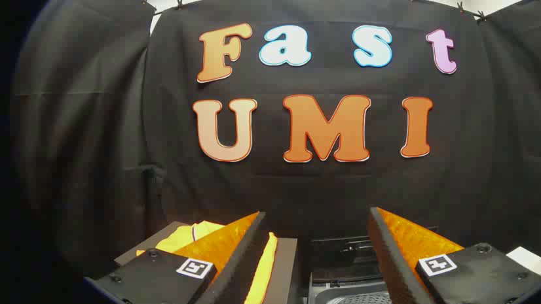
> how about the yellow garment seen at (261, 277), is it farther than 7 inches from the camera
yes
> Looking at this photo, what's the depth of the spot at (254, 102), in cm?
89.2 centimeters.
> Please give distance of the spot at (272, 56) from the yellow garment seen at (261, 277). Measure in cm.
About 92.8 centimeters apart.
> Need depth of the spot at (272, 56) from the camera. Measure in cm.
The camera is 85.6 centimeters from the spot at (272, 56).
